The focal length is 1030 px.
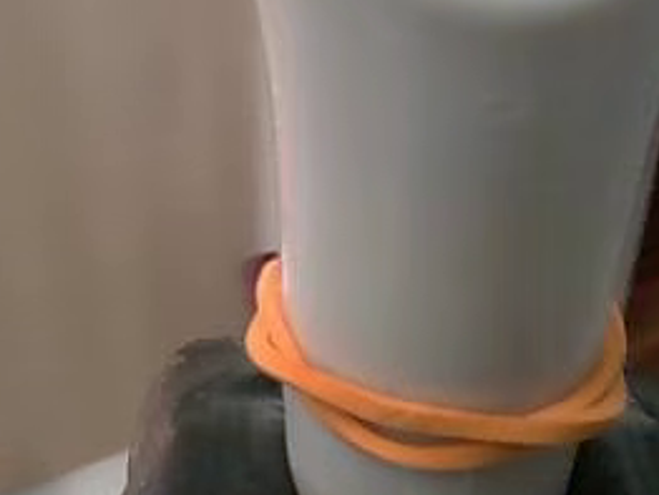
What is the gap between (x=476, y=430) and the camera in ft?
0.202

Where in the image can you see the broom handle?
(443, 222)

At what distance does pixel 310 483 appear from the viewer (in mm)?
70

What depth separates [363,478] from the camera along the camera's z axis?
0.067m

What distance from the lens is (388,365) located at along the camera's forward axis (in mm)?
61

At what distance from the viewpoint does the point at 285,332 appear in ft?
0.216

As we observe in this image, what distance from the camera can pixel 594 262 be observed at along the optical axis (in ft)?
0.204

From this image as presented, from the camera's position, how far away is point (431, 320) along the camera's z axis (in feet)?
0.195
